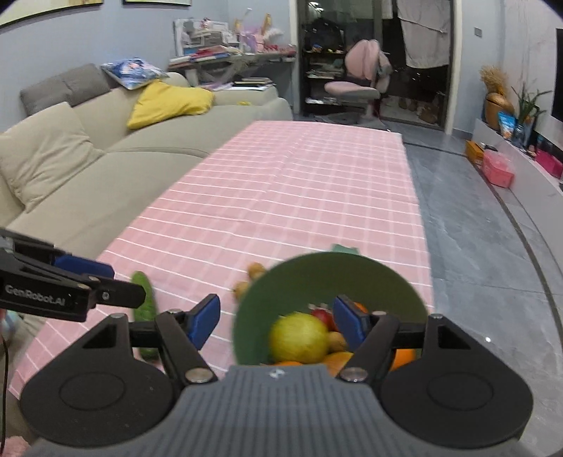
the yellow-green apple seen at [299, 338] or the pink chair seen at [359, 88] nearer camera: the yellow-green apple
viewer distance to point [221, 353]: 29.4 cm
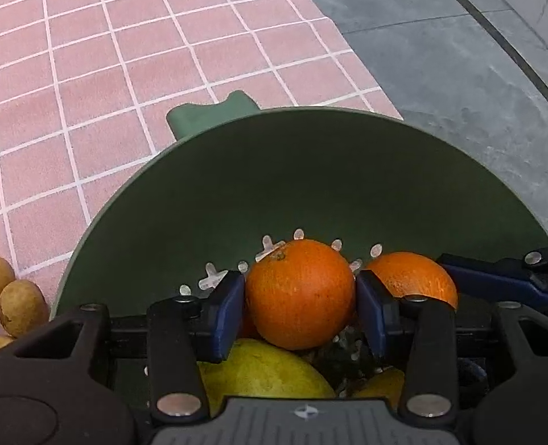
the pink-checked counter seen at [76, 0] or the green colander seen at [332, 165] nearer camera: the green colander
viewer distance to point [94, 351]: 8.0 cm
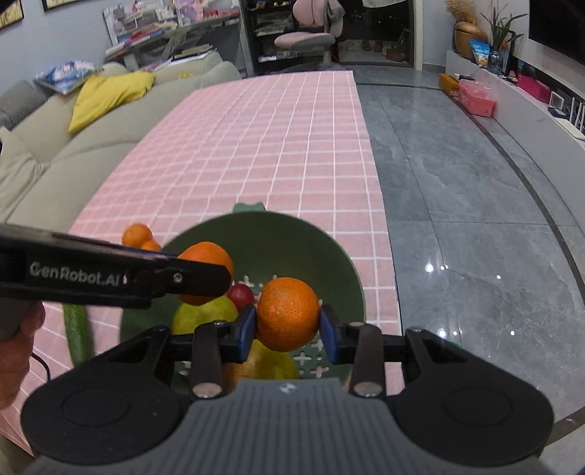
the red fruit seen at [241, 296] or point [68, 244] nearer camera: point [68, 244]
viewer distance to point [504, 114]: 120.5 cm
